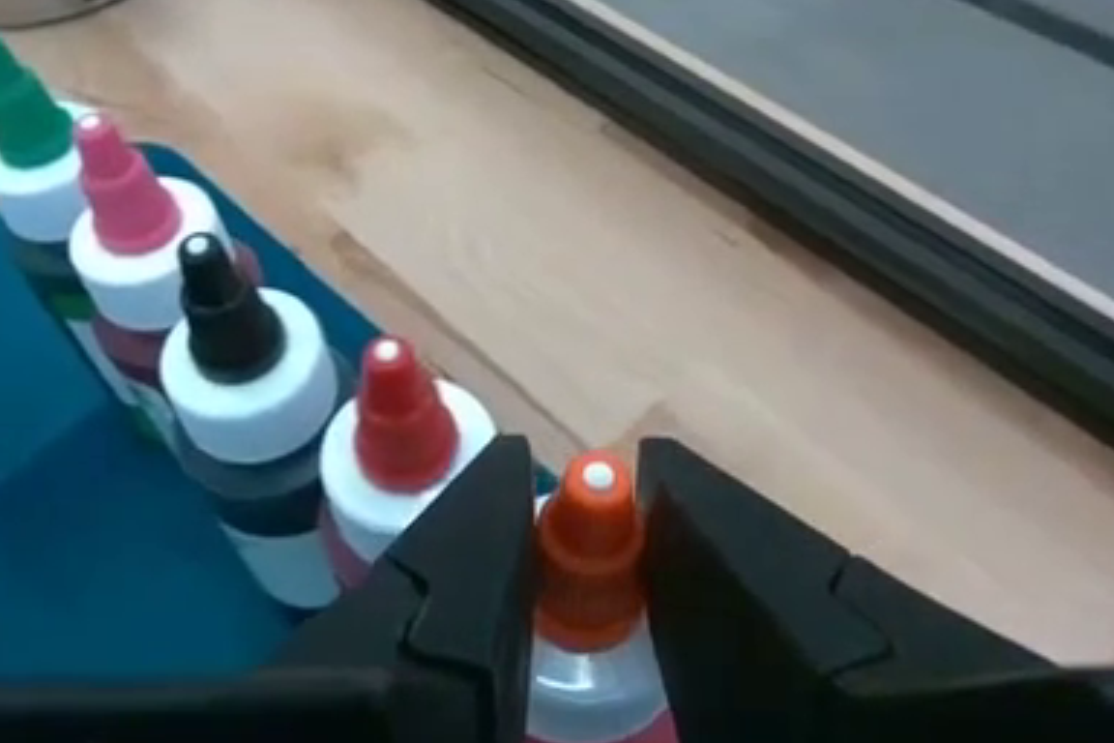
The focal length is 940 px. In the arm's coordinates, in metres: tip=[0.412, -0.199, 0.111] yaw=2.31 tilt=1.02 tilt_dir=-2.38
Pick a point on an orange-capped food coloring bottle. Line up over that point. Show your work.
Orange-capped food coloring bottle: at (584, 610)
Spot straight below the gripper: (564, 739)
Gap right in the picture ≈ -0.001 m
Gap up in the picture ≈ -0.017 m (as if seen from straight overhead; perspective puts the point's pixel above the landing spot)
Picture right, in the arm's axes = (cos(yaw), sin(yaw)) = (cos(2.31), sin(2.31)) = (-0.674, 0.739)
Picture up, in the arm's axes = (-sin(yaw), cos(yaw)) = (-0.739, -0.674)
Move = gap right * picture right + gap up * picture up = -0.001 * (-0.674, 0.739) + (-0.017) * (-0.739, -0.674) = (0.013, 0.011) m
New position = tip + move = (0.412, -0.199) + (0.013, 0.011) = (0.425, -0.188) m
Length of the move = sqrt(0.013^2 + 0.011^2) = 0.017 m
Lined up already (within 0.02 m)? 0.017 < 0.02, so yes
